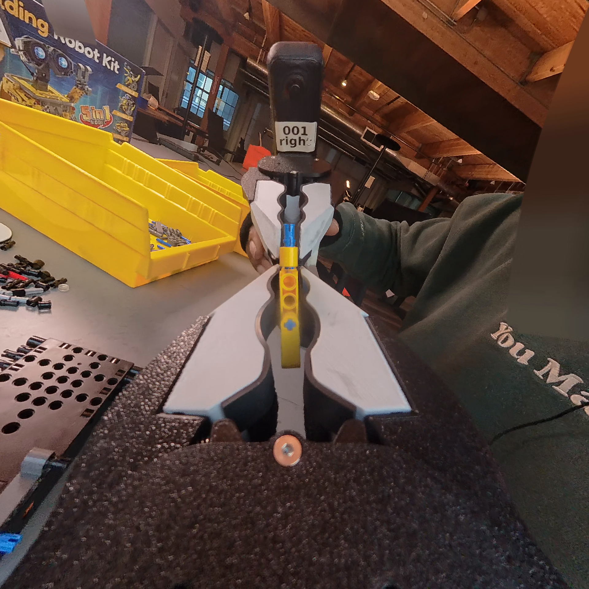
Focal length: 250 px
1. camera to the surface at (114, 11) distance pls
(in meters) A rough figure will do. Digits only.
3.5
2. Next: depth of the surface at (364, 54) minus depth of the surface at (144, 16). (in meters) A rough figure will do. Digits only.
-0.7
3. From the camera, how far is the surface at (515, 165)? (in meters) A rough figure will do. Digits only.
3.7
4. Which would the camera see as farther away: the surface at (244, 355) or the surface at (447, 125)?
surface at (447, 125)
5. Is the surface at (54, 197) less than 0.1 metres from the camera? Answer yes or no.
no
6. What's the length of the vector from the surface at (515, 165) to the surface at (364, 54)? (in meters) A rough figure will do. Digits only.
2.8
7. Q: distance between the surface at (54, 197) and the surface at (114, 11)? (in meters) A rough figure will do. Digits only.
5.6
